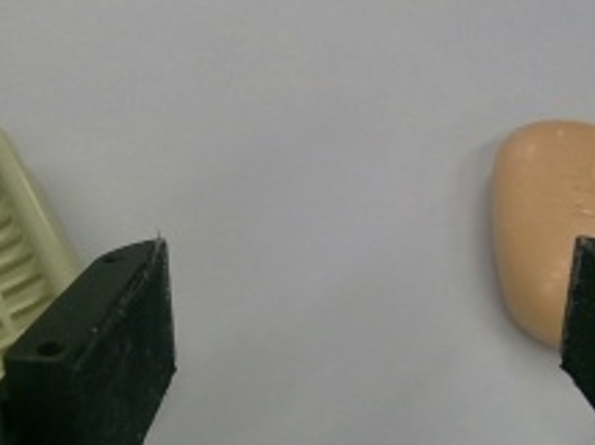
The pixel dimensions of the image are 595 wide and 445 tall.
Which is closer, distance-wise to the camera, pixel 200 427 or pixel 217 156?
pixel 200 427

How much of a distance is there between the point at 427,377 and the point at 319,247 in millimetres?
59

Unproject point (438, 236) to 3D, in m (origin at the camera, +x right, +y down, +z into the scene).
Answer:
(0.051, 0.005, 0.216)

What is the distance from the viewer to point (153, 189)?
23.2 centimetres

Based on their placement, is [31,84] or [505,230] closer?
[505,230]

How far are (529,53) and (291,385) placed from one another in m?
0.187

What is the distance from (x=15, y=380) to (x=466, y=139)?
0.208 meters

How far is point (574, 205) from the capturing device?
0.193 meters

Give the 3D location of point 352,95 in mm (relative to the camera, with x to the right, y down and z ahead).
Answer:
(24, -54, 259)

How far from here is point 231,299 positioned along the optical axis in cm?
20.3

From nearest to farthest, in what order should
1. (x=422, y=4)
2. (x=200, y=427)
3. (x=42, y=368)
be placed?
1. (x=42, y=368)
2. (x=200, y=427)
3. (x=422, y=4)

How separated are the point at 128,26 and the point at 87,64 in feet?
0.100

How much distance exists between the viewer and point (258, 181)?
233mm

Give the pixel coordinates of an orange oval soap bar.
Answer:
[577,225]

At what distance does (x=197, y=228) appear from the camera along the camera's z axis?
22.1 centimetres

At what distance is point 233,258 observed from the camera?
0.213m

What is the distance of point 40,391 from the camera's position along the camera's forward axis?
2.62 inches

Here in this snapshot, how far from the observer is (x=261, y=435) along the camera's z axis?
0.176m
